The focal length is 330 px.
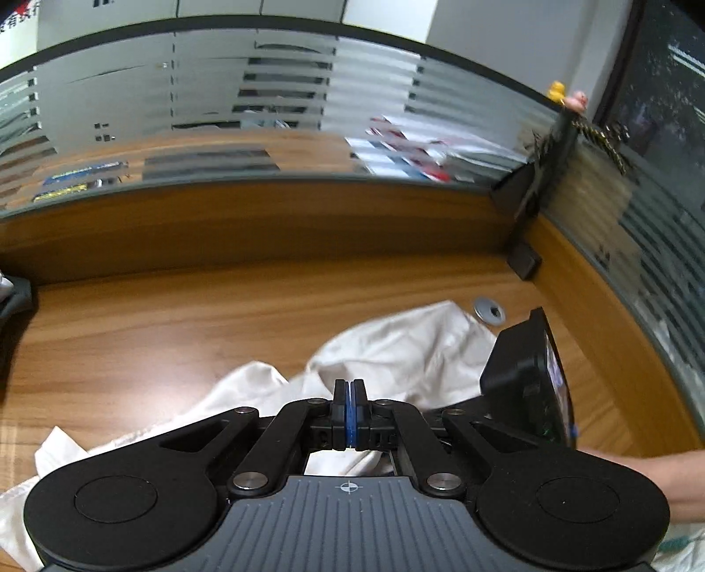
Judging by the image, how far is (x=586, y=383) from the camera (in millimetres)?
428

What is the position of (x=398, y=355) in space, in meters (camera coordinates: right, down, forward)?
(0.058, 0.062, 0.394)

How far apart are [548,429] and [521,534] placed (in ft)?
0.434

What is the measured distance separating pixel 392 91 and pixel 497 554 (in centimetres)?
43.4

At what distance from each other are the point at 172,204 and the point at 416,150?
337 mm

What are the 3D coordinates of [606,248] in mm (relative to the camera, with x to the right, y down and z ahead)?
(424, -93, 422)

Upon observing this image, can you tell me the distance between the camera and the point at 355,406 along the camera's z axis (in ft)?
0.371

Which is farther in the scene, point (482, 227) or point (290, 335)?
point (482, 227)

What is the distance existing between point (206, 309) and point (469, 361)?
34.4cm

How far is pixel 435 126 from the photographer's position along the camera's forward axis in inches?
15.73

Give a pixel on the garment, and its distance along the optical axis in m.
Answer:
(410, 352), 0.399 m

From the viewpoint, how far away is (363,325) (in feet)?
1.380

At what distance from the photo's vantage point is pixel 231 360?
0.351 meters

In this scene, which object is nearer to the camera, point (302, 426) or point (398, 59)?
point (302, 426)

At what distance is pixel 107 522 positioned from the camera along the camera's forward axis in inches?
1.43

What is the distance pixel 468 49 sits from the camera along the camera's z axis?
833mm

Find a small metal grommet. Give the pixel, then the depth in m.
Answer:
(489, 310), 0.493 m

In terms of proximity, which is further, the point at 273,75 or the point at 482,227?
the point at 482,227

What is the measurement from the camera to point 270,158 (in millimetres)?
382
